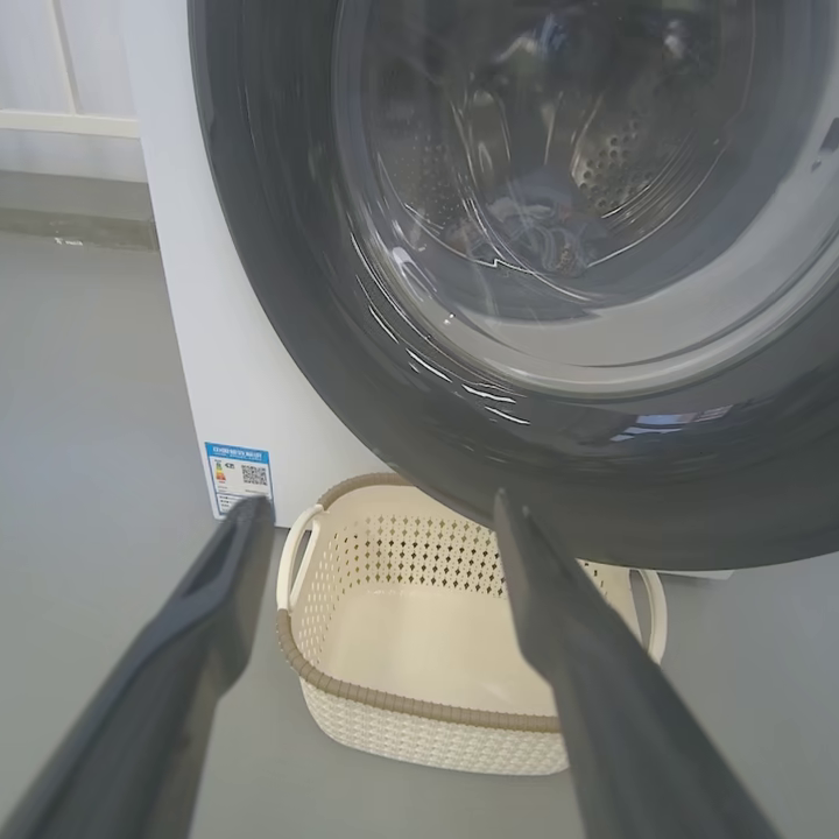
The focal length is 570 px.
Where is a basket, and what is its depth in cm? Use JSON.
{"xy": [378, 584], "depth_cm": 55.0}
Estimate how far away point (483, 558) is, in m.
0.54
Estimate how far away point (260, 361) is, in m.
0.47
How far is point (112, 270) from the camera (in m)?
1.02
